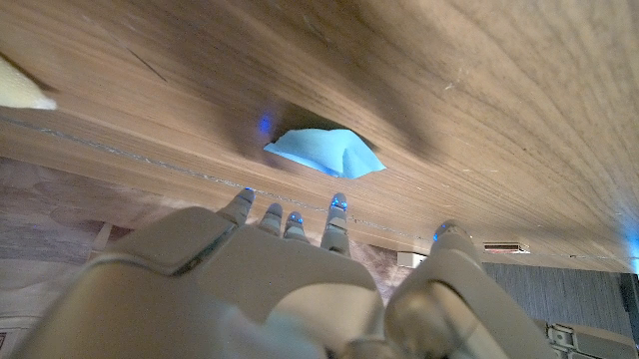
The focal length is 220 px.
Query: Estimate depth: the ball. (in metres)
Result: Not visible
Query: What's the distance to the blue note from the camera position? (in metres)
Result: About 0.171 m
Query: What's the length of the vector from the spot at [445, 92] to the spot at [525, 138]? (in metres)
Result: About 0.063 m
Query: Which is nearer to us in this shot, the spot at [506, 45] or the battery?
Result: Can't see any battery
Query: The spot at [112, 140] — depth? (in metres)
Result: About 0.224 m
